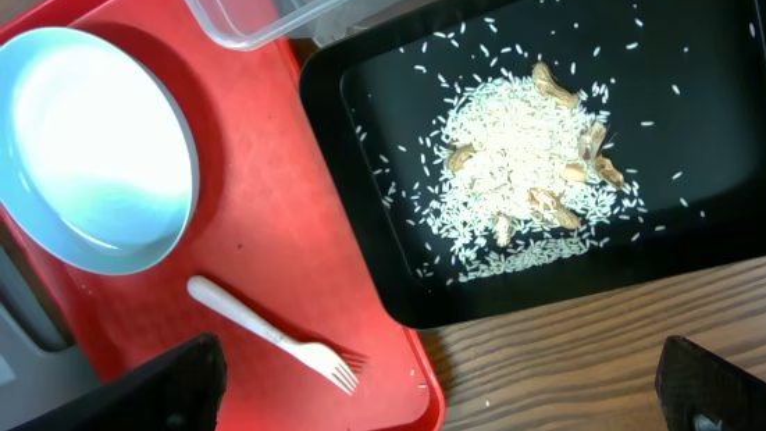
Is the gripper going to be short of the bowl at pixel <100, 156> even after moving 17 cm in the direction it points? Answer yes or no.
yes
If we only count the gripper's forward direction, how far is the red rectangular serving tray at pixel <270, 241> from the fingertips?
about 22.2 cm
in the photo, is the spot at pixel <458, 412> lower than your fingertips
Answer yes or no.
yes
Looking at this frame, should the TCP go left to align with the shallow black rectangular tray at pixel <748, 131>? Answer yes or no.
no
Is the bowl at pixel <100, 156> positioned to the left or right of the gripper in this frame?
left
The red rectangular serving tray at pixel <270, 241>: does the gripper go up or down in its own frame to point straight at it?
down
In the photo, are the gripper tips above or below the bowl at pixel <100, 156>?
below
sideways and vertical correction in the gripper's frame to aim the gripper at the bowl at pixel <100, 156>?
left by 26.5 cm and down by 4.8 cm
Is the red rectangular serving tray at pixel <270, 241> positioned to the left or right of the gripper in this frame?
left
